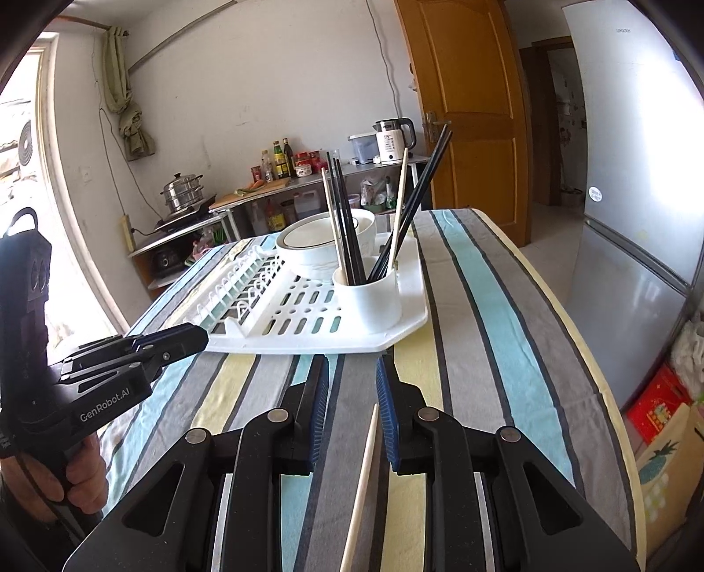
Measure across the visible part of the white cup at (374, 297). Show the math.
Physical size ≈ 6.3 cm
Edges: (339, 303), (399, 294)
Size in the image = √((399 − 339)² + (303 − 294)²) = 61 px
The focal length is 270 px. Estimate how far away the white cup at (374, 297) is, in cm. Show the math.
Distance from the camera = focal length × physical size / size in the image = 270 × 6.3 / 61 = 27.9 cm
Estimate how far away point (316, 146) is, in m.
1.538
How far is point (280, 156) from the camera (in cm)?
150.5
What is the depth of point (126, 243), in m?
1.213
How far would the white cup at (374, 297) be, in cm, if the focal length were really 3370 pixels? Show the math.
Distance from the camera = focal length × physical size / size in the image = 3370 × 6.3 / 61 = 348.0 cm
